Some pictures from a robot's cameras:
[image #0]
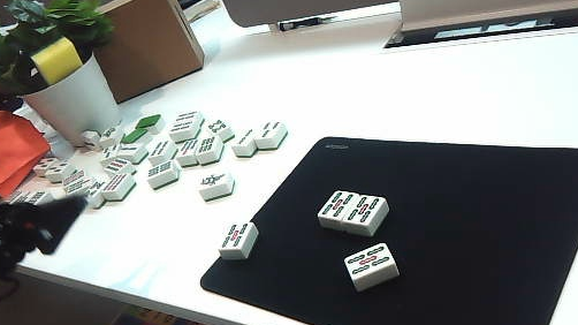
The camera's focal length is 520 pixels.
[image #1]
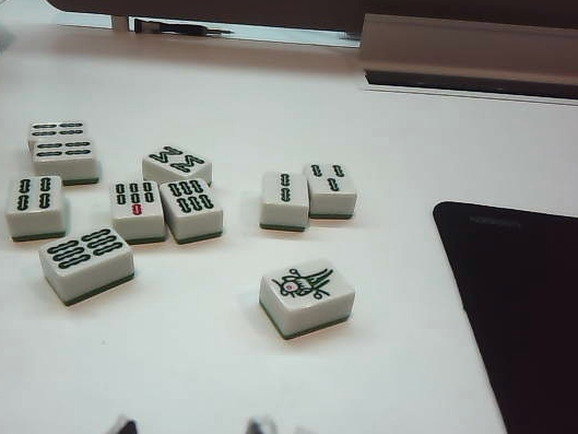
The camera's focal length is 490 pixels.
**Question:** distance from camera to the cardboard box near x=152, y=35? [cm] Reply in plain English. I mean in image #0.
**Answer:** 108.5cm or so.

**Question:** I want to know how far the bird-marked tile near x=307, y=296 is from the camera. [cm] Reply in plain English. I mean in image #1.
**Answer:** It's roughly 26.4cm from the lens.

